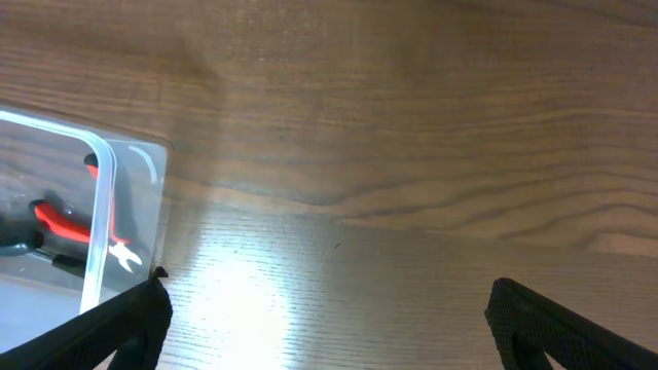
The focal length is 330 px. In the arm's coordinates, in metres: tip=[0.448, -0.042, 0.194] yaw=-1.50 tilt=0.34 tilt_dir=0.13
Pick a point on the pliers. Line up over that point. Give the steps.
Pliers: at (62, 222)
Where the gripper would land: (331, 201)
Error right in the image ~ -0.245 m
Error up in the image ~ -0.022 m
Image right, in the arm's axes = (cos(yaw), sin(yaw)) = (cos(-1.50), sin(-1.50)) = (0.071, -0.997)
Image up, in the arm's axes = (-sin(yaw), cos(yaw)) = (0.997, 0.071)
Move = error right * image right + error up * image up = -0.245 * (0.071, -0.997) + (-0.022) * (0.997, 0.071) = (-0.039, 0.243) m
Target = tip + move = (0.448, -0.042) + (-0.039, 0.243) = (0.409, 0.201) m
Length of the move = sqrt((-0.039)**2 + 0.243**2) = 0.246 m
Lined up to begin with (within 0.02 m)? 0.246 >= 0.02, so no
